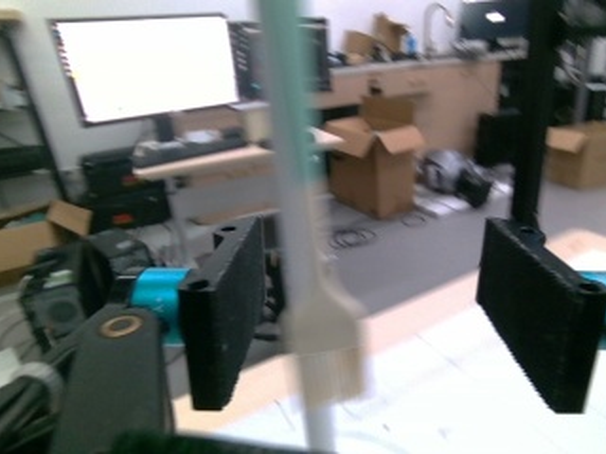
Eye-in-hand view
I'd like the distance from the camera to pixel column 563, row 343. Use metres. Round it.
Roughly 0.07 m from the viewpoint.

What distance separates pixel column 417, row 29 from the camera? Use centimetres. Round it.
334 cm or so.

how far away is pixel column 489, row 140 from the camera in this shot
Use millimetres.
3115 mm, roughly.

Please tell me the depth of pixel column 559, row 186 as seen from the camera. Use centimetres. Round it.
Roughly 275 cm.

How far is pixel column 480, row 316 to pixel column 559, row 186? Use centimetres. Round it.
273 cm or so.

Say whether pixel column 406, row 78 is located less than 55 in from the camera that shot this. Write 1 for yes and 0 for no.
0

